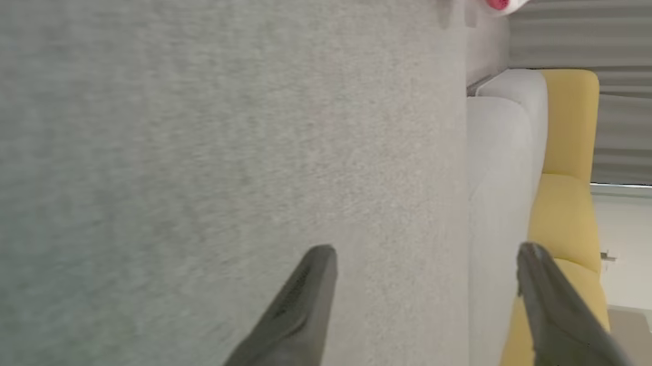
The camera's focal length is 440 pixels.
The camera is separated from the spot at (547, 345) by 0.073 meters.
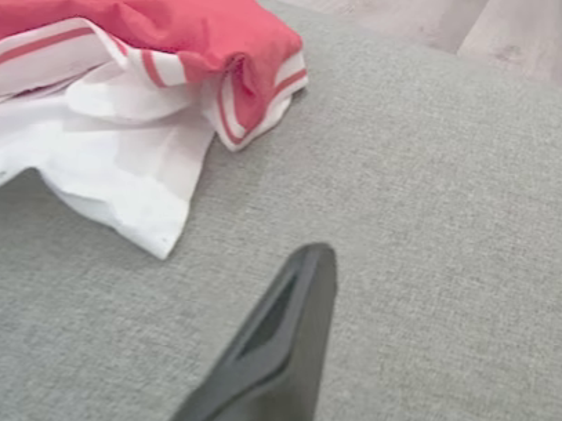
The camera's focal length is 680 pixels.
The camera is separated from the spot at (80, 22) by 0.308 meters.
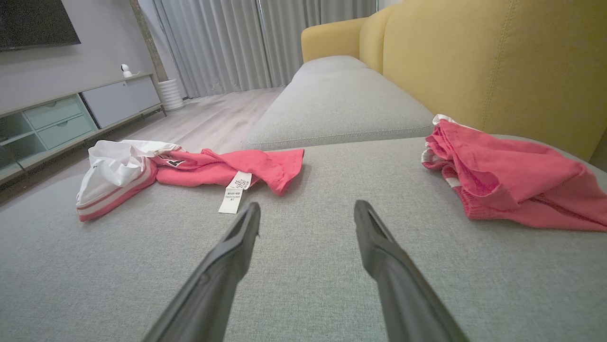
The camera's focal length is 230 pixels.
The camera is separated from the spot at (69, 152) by 2.009 meters.
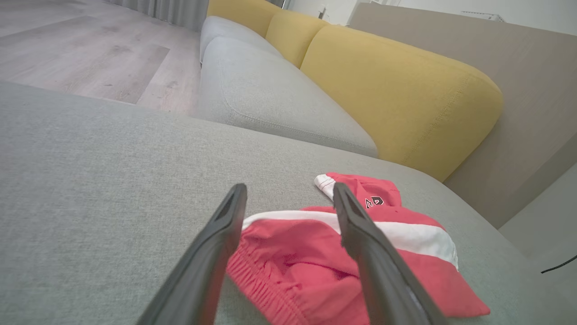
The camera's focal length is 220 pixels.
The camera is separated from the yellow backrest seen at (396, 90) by 0.788 meters.
